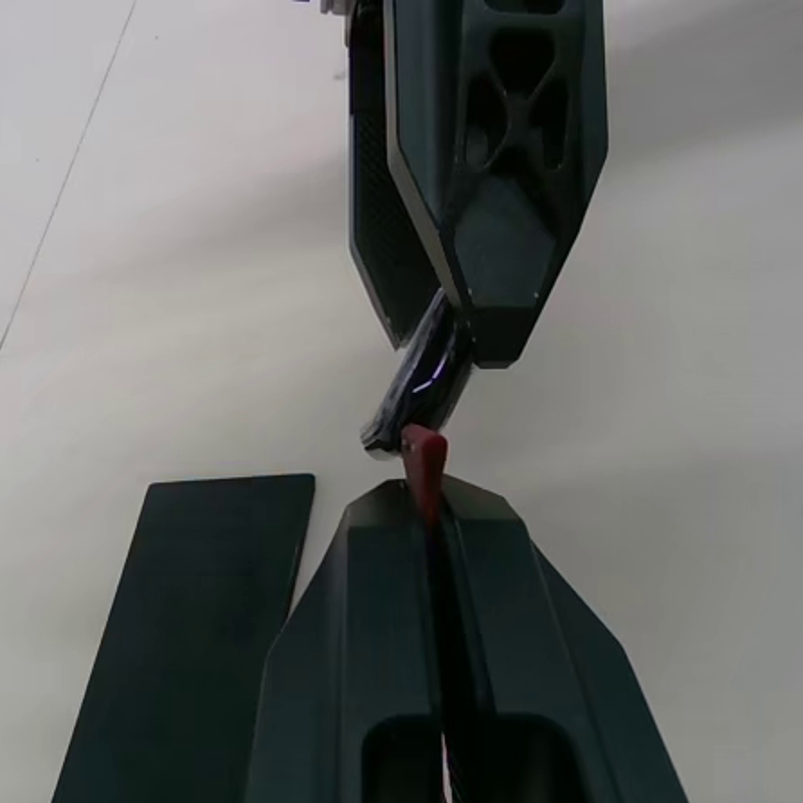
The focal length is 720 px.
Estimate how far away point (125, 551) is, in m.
0.244
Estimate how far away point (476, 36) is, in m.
0.086
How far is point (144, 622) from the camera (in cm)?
22.5
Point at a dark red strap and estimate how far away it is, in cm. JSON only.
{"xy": [424, 456], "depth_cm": 8.3}
